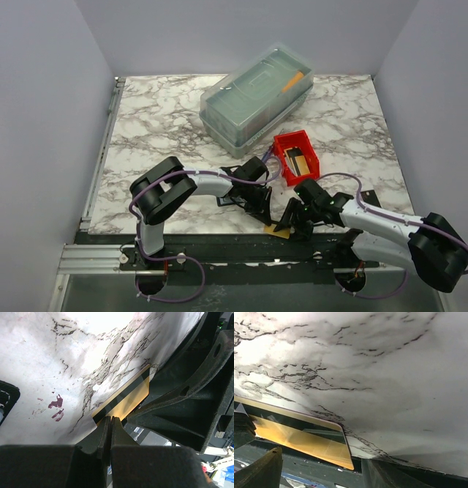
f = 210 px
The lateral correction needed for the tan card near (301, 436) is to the left.
